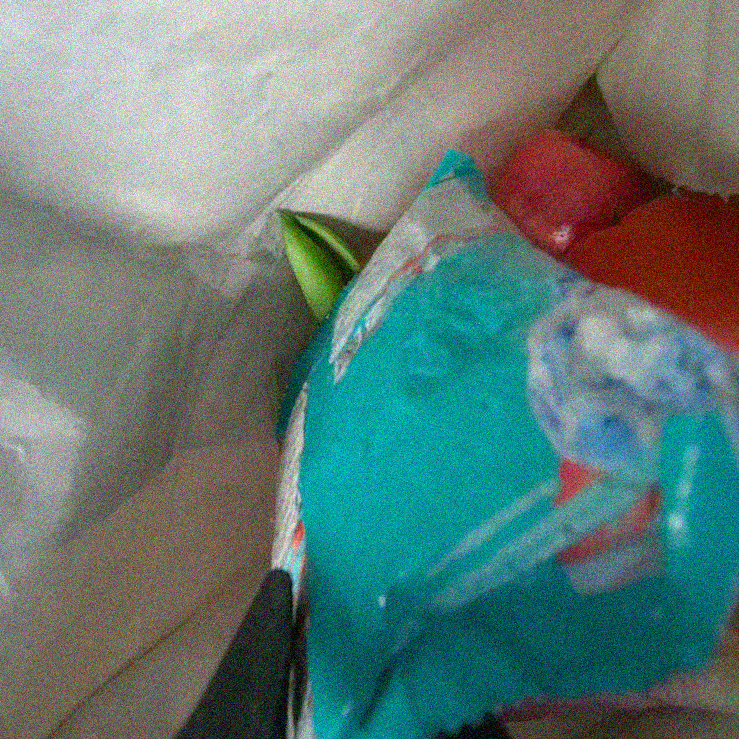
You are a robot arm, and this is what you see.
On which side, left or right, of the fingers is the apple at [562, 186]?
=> Right, that's it.
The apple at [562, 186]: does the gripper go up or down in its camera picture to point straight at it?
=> In the picture, up.
